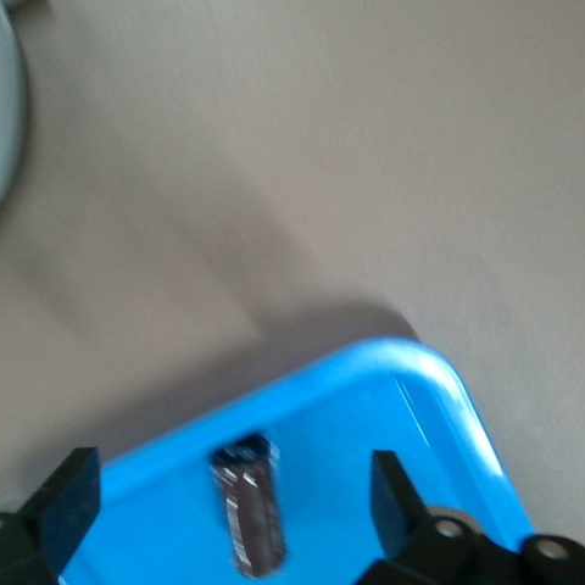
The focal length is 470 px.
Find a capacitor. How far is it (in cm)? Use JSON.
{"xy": [250, 518], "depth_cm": 22.4}
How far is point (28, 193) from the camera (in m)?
0.21
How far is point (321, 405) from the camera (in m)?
0.23
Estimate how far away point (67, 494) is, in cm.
12.7
